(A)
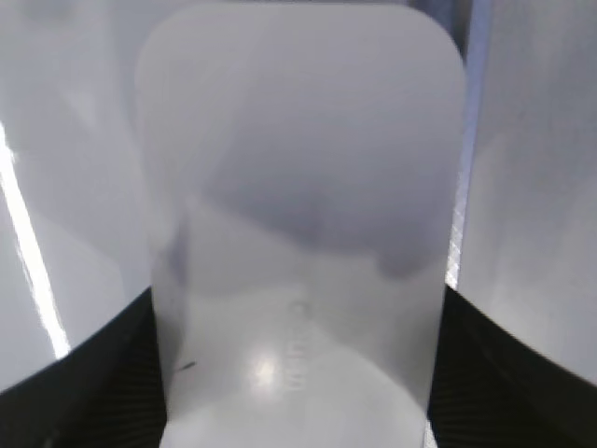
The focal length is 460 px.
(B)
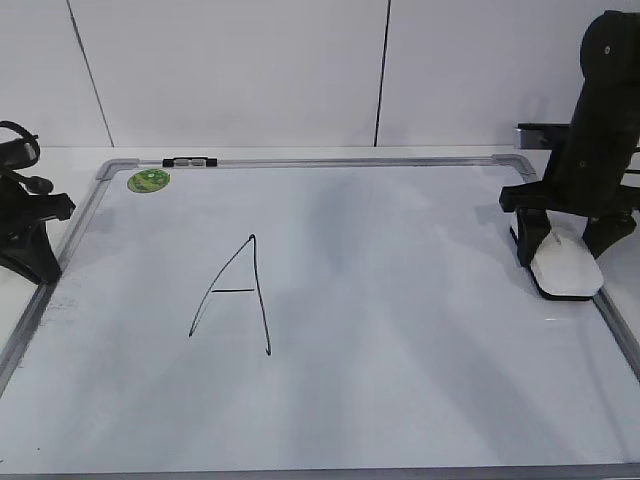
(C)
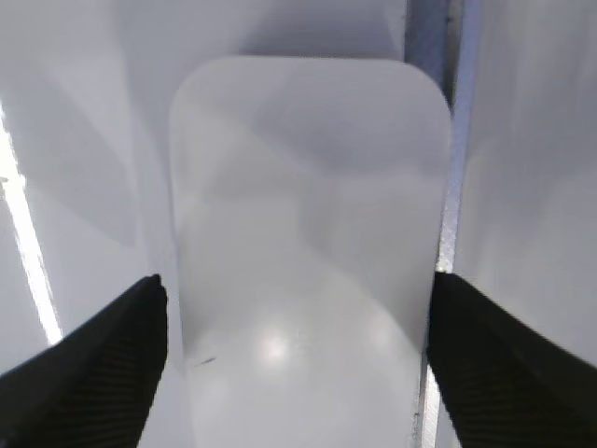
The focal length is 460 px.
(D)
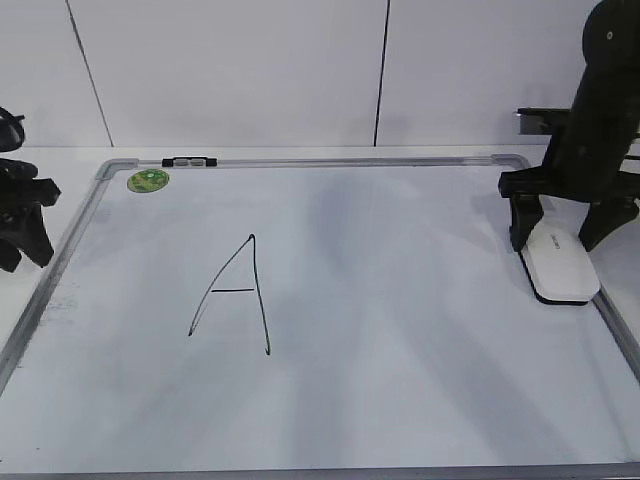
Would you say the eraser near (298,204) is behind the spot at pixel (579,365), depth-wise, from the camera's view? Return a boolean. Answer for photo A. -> False
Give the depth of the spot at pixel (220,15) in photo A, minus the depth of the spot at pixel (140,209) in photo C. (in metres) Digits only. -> -0.072
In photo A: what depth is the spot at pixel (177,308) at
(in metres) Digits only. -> 0.095
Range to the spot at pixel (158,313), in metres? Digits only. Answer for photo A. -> 0.096
